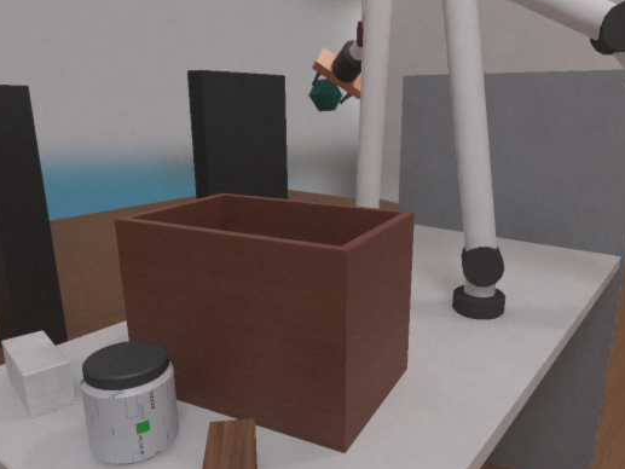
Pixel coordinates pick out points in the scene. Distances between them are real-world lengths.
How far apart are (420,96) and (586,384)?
0.898 metres

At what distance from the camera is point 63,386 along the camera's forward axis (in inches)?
24.52

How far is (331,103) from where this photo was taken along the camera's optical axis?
1.368 metres

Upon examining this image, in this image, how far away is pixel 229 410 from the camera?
0.599m

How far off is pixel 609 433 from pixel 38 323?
2.256 metres

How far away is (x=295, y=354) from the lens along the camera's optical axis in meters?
0.534

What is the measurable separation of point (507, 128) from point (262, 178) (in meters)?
0.898

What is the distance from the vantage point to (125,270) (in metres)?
0.630

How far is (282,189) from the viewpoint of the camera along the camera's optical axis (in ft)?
6.518

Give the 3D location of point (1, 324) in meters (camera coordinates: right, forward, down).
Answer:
(-1.329, 2.282, 0.387)

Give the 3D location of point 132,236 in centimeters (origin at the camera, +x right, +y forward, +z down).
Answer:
(-20.8, 61.0, 0.2)

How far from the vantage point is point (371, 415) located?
59.1 centimetres

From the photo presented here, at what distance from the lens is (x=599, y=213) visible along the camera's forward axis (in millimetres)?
1213

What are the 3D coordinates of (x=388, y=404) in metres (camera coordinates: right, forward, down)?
(0.092, 0.618, 0.206)

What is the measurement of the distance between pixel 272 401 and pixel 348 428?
8.9cm

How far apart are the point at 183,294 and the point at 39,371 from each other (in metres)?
0.188

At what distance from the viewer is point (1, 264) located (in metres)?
2.137
